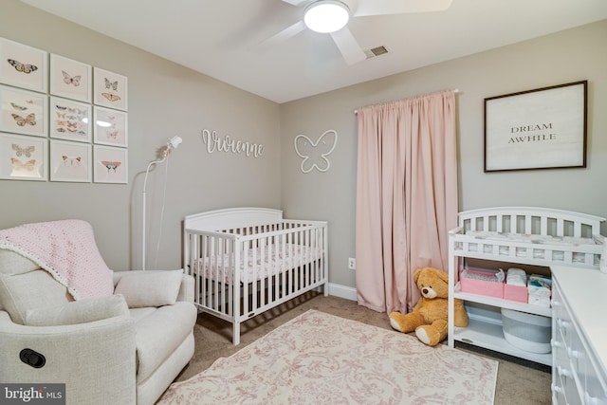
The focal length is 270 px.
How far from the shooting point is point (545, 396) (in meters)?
1.51

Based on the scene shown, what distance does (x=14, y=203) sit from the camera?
165 cm

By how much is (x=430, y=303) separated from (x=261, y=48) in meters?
2.34

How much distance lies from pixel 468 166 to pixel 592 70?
37.9 inches

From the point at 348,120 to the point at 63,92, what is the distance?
7.95 ft

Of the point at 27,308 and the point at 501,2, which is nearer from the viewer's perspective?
the point at 27,308

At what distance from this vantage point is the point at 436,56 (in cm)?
232

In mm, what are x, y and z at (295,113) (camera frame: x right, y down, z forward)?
(-102, -1130, 3400)

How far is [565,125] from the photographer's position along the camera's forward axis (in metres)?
1.94

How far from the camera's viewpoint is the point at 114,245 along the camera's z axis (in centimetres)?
207

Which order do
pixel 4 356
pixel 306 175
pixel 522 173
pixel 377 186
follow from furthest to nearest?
pixel 306 175, pixel 377 186, pixel 522 173, pixel 4 356

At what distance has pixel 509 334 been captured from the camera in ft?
6.22

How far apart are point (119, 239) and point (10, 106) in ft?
3.43

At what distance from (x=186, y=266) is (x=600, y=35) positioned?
11.8ft

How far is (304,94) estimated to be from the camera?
10.5ft

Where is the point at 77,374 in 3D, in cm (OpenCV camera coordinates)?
(-93, 71, 111)

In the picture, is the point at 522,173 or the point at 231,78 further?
the point at 231,78

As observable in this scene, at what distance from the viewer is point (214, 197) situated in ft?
9.09

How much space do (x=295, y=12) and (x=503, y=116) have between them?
5.87ft

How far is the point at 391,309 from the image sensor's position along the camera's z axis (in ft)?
8.50

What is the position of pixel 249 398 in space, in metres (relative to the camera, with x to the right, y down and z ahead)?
(-0.30, 1.09, 1.49)

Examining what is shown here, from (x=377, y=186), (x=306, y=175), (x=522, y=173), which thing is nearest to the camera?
(x=522, y=173)

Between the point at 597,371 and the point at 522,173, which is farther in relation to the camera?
the point at 522,173
